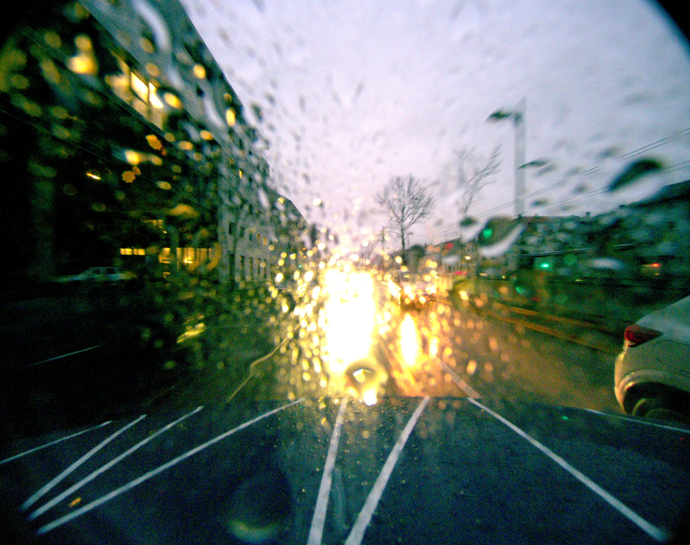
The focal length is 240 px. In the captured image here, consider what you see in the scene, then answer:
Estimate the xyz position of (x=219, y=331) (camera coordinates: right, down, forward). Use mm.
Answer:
(-3609, 1587, 6893)

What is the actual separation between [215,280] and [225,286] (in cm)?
486

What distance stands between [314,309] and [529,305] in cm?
805

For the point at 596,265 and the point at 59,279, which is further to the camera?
the point at 596,265

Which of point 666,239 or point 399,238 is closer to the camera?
point 399,238

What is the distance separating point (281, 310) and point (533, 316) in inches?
366

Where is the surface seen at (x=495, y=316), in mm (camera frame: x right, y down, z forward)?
(4732, 1294, 7681)

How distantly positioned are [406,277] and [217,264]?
2202 centimetres

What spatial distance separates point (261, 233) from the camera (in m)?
35.0

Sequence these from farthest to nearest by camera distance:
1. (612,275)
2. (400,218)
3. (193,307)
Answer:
(400,218), (612,275), (193,307)

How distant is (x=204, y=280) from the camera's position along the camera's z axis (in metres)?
25.8

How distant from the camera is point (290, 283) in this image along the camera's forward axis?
11.6 m

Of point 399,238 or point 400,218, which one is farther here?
point 399,238

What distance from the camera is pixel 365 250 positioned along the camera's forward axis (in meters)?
63.6

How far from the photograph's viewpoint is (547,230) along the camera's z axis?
5346cm

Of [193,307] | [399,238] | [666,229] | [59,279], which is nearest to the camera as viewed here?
[193,307]

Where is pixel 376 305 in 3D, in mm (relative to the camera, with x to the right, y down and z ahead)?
(1440, 1451, 11679)

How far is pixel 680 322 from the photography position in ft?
5.78

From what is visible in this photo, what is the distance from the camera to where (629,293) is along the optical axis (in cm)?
212

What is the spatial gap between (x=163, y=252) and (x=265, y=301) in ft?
72.5

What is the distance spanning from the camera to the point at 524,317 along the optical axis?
22.8ft

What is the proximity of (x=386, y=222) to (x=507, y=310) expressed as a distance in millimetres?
20268

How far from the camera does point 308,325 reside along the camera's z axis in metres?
7.97
